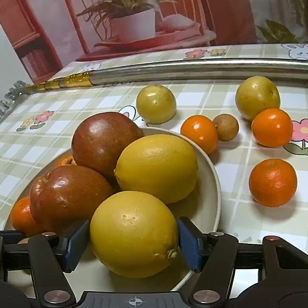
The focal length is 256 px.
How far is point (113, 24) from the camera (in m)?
0.720
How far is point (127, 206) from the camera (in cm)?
13.0
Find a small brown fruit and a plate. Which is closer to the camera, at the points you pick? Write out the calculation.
Small brown fruit: pixel (226, 126), depth ≈ 23.6 cm
Plate: pixel (215, 197), depth ≈ 17.8 cm
Comparison: 17.8 < 23.6
Closer: plate
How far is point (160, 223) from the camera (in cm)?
12.5
